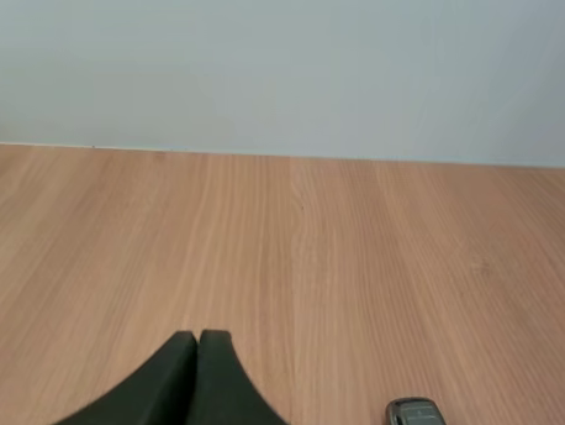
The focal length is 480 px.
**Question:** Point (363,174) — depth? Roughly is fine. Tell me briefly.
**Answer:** That's 46cm.

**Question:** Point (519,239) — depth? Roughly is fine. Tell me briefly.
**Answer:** That's 39cm.

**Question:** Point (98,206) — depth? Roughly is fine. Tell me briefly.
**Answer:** That's 39cm.

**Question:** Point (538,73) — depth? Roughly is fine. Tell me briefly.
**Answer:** That's 45cm.

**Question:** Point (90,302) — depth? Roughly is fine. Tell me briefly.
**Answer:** That's 30cm.

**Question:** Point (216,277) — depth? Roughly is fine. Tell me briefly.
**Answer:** That's 33cm.

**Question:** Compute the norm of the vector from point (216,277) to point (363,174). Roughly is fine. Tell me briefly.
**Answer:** Approximately 20cm.

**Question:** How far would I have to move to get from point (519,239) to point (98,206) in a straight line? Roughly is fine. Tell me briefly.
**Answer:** Approximately 35cm.

